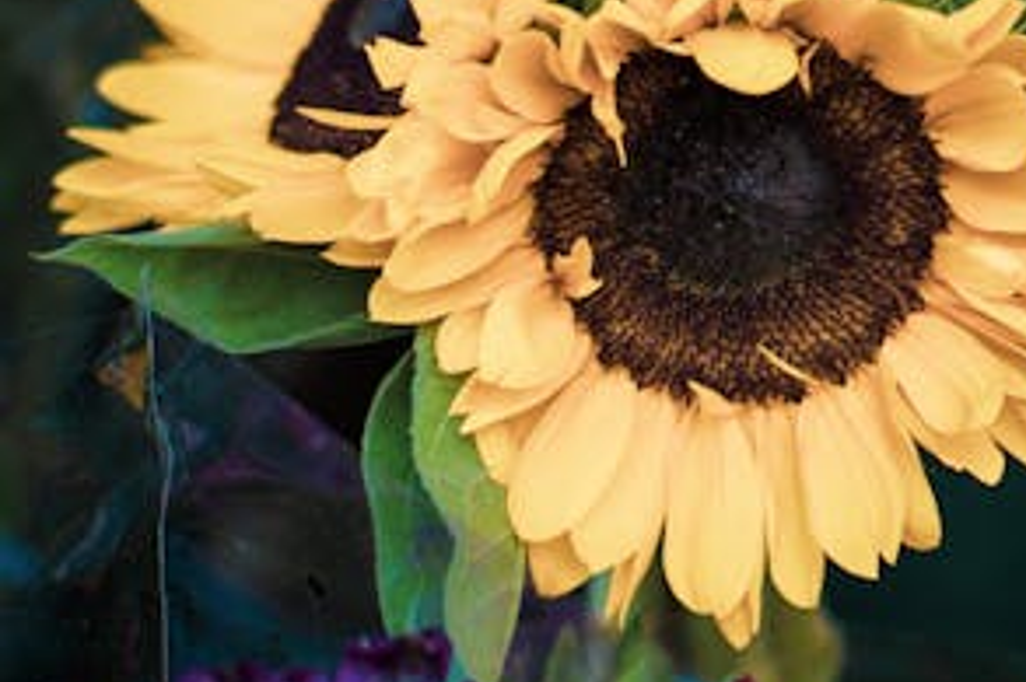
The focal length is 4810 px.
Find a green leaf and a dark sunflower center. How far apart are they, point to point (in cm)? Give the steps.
Green leaf: pixel (467, 526), depth ≈ 90.4 cm
Dark sunflower center: pixel (747, 225), depth ≈ 91.8 cm
Difference across the image ≈ 7.6 cm
Depth difference = 91.8 - 90.4 = 1.4 cm
Distance = √(difference across the image² + depth difference²) = √(7.6² + 1.4²) = 7.7 cm
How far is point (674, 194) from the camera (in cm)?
91.6
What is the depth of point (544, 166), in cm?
90.5
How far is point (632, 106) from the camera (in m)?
0.908
